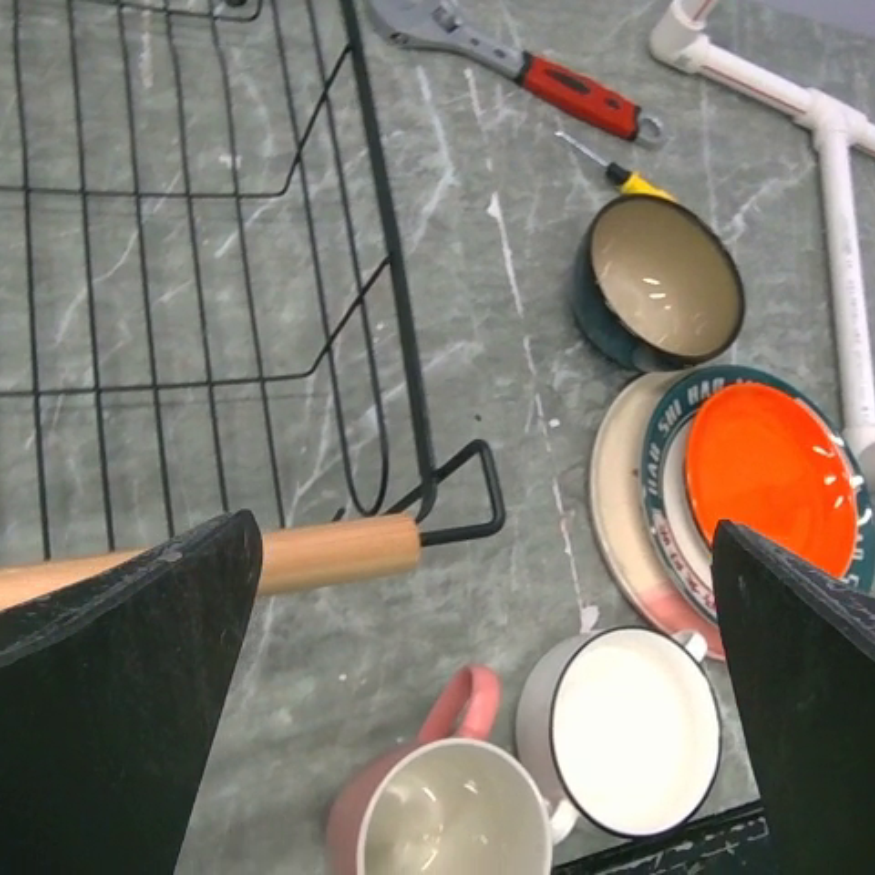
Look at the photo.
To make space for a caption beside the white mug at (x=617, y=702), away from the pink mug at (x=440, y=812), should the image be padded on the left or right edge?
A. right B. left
A
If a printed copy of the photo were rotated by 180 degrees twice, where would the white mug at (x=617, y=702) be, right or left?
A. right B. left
A
